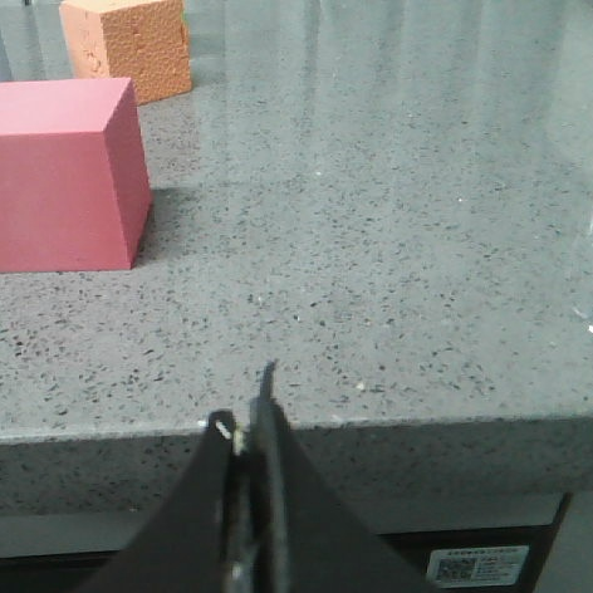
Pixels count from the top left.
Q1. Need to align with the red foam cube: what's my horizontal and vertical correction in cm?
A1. left 7 cm, up 3 cm

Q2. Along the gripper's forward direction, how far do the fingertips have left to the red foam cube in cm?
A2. 13 cm

